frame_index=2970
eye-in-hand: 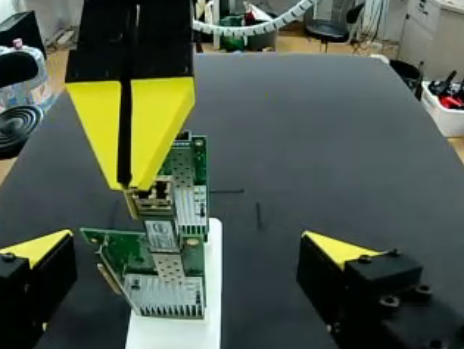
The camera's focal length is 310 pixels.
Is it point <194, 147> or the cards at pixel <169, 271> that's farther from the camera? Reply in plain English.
It's point <194, 147>.
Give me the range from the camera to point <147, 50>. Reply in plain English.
The depth is 9.9 cm.
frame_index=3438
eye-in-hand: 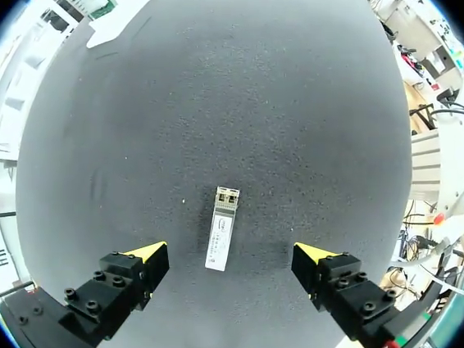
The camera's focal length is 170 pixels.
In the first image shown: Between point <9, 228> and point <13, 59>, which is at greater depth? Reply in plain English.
Point <13, 59> is farther.
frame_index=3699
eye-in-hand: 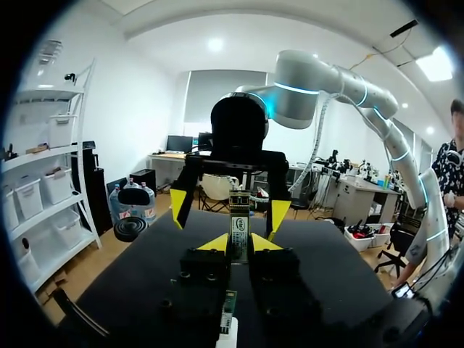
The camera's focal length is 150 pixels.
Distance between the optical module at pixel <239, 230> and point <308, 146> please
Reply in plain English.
310.0 cm or so.
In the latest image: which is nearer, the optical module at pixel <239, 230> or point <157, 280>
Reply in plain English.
The optical module at pixel <239, 230> is nearer the lens.
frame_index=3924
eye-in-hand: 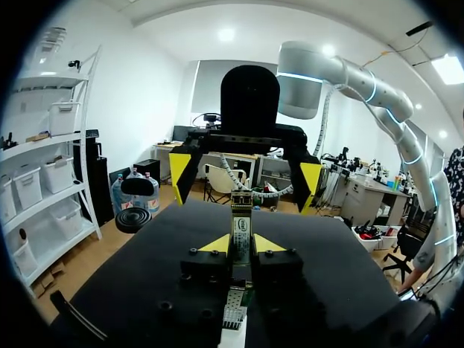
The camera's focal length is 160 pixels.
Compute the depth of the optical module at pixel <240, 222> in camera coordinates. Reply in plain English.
Around 10.8 cm.
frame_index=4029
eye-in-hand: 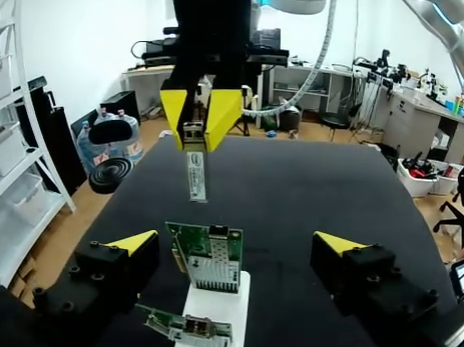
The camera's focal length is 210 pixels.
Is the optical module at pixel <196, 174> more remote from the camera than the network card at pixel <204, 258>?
No.
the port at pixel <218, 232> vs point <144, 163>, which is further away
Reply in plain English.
Point <144, 163> is farther.
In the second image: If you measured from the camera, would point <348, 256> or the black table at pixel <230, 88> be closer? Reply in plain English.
Point <348, 256>, by the look of it.
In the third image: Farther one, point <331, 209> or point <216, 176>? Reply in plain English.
Farther: point <331, 209>
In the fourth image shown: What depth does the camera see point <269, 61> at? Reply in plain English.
It's about 238.2 cm away.
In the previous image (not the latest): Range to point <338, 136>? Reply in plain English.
Roughly 249.4 cm from the viewpoint.
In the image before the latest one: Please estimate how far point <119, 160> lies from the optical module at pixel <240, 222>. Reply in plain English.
roughly 240.8 cm
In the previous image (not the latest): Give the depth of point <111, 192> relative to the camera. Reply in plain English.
149.1 cm.
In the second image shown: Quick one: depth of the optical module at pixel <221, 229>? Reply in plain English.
10.3 cm, roughly.
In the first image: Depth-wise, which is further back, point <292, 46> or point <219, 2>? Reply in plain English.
Point <292, 46> is more distant.
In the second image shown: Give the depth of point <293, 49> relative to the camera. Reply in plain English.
11.7 cm, roughly.
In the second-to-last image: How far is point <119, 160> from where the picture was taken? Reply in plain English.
Somewhere near 184.8 cm.
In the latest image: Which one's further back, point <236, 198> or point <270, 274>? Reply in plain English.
The more distant is point <236, 198>.
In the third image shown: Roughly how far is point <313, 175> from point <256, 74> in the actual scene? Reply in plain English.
They're about 227.4 cm apart.
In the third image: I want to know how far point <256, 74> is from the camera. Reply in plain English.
259.6 cm, roughly.
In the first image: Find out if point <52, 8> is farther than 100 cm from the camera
Yes.
